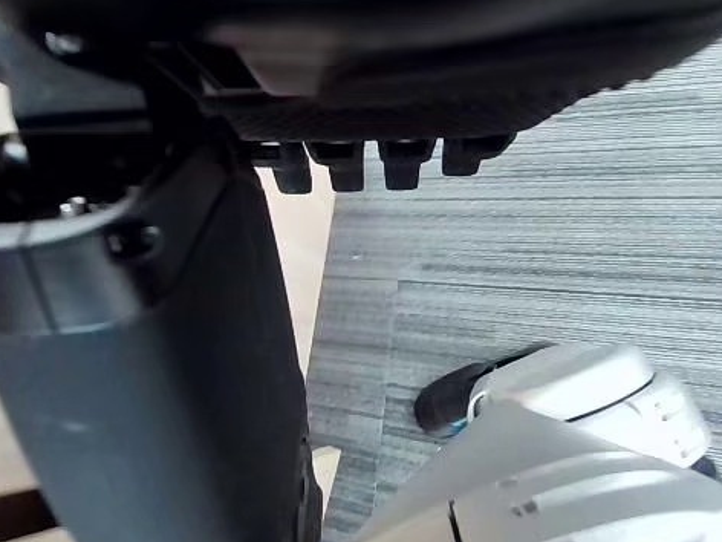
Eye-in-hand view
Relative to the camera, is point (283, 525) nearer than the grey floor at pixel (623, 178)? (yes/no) Yes.
